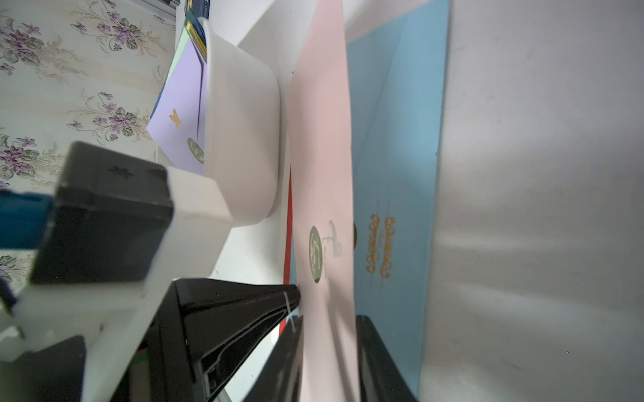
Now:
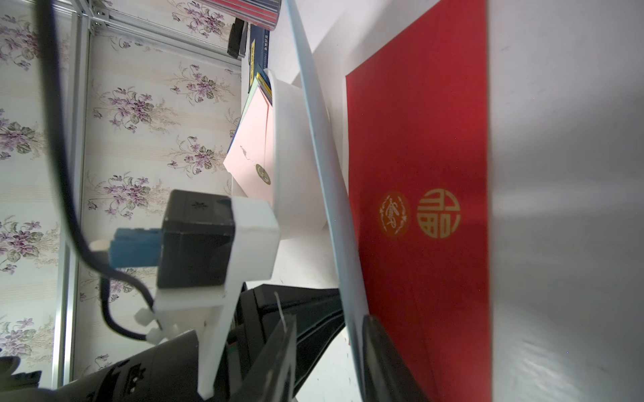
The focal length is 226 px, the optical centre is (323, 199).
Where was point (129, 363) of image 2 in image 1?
moved
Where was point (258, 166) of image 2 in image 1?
[190, 140]
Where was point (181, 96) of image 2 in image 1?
[88, 38]
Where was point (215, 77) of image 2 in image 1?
[139, 22]
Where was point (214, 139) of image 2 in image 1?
[137, 100]
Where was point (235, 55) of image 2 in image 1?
[168, 1]
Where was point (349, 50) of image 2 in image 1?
[304, 20]
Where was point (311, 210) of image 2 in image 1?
[253, 196]
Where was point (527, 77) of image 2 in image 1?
[479, 81]
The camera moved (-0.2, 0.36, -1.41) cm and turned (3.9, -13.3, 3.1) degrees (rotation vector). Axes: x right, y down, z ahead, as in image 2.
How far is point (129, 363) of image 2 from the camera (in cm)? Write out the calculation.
Same point in image 1: it moved, so can't triangulate
Depth ~ 11.9 cm
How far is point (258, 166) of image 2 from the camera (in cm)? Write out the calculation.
Same point in image 1: (190, 140)
Lens distortion: small
With the camera's turn undone = (190, 140) rotated by (-3.9, 13.3, -3.1) degrees = (252, 166)
Shift in x = 252 - 258 = -6 px, too small to triangulate
Depth ~ 29.1 cm
